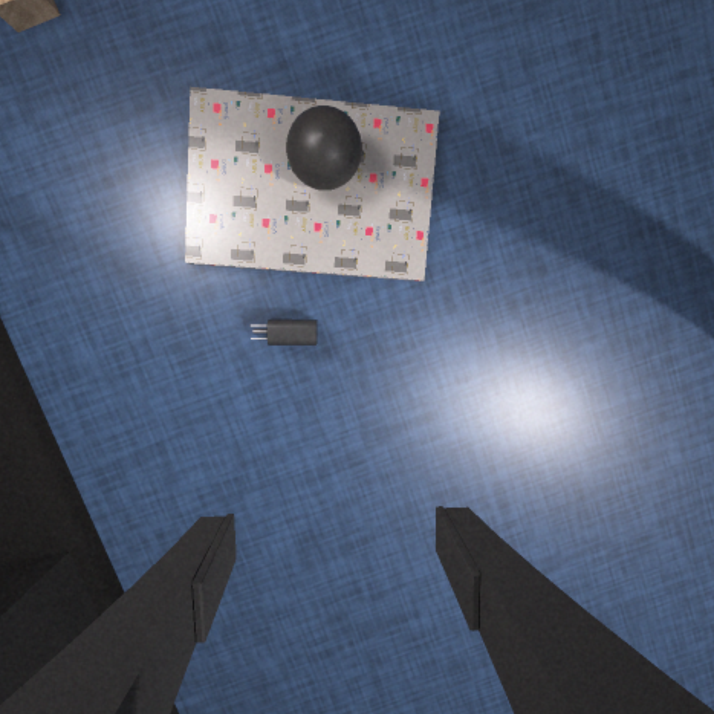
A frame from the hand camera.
Only counting the approach direction, the book is forward of the fingertip plane by 28.8 centimetres.
The in-plane displacement between the gripper axis and the book amounts to 3.8 centimetres left and 15.0 centimetres up.
The distance between the lens and the plug is 36.6 centimetres.
Measured sideways from the fingers, the position of point [376, 172] is 4.4 centimetres right.
The alignment correction needed for the ball in the gripper's frame is 0.6 centimetres left and 19.0 centimetres up.
The ball sits 31.2 centimetres from the camera.
Measured along the approach axis, the fingertips are short of point [146, 473] by 29.8 centimetres.
